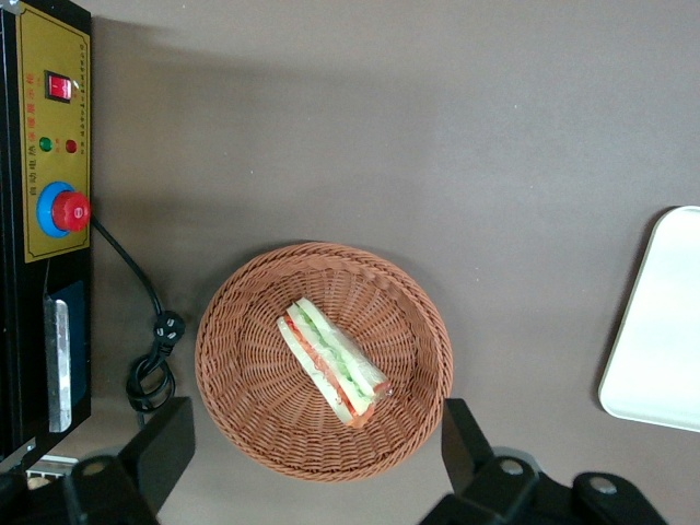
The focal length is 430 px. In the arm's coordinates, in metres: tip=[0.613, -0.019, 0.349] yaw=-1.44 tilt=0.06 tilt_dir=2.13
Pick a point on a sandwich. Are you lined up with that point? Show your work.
Sandwich: pixel (331, 361)
Where the gripper would land: (355, 265)
Offset right in the image ≈ -0.023 m
Offset up in the image ≈ -0.093 m
Image right, in the arm's axes = (cos(yaw), sin(yaw)) = (cos(-1.44), sin(-1.44)) = (0.130, -0.991)
Image up, in the arm's axes = (-sin(yaw), cos(yaw)) = (0.991, 0.130)
Move = offset right × image right + offset up × image up = -0.023 × (0.130, -0.991) + (-0.093) × (0.991, 0.130) = (-0.095, 0.011) m
Target = tip + move = (0.613, -0.019) + (-0.095, 0.011) = (0.518, -0.008) m
Length of the move = √((-0.095)² + 0.011²) = 0.096 m
Lined up (within 0.02 m)? 0.096 ≥ 0.02, so no
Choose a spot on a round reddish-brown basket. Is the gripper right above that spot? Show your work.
Round reddish-brown basket: pixel (235, 328)
Where the gripper would land: (355, 265)
Offset right in the image ≈ -0.147 m
Offset up in the image ≈ -0.085 m
Image right, in the arm's axes = (cos(yaw), sin(yaw)) = (cos(-1.44), sin(-1.44)) = (0.130, -0.991)
Image up, in the arm's axes = (-sin(yaw), cos(yaw)) = (0.991, 0.130)
Move = offset right × image right + offset up × image up = -0.147 × (0.130, -0.991) + (-0.085) × (0.991, 0.130) = (-0.103, 0.135) m
Target = tip + move = (0.613, -0.019) + (-0.103, 0.135) = (0.510, 0.116) m
Length of the move = √((-0.103)² + 0.135²) = 0.170 m
Lined up (within 0.02 m)? 0.170 ≥ 0.02, so no
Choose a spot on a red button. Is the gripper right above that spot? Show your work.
Red button: pixel (55, 208)
Where the gripper would land: (355, 265)
Offset right in the image ≈ -0.303 m
Offset up in the image ≈ 0.065 m
Image right, in the arm's axes = (cos(yaw), sin(yaw)) = (cos(-1.44), sin(-1.44)) = (0.130, -0.991)
Image up, in the arm's axes = (-sin(yaw), cos(yaw)) = (0.991, 0.130)
Move = offset right × image right + offset up × image up = -0.303 × (0.130, -0.991) + 0.065 × (0.991, 0.130) = (0.025, 0.309) m
Target = tip + move = (0.613, -0.019) + (0.025, 0.309) = (0.638, 0.290) m
Length of the move = √(0.025² + 0.309²) = 0.310 m
Lined up (within 0.02 m)? 0.310 ≥ 0.02, so no
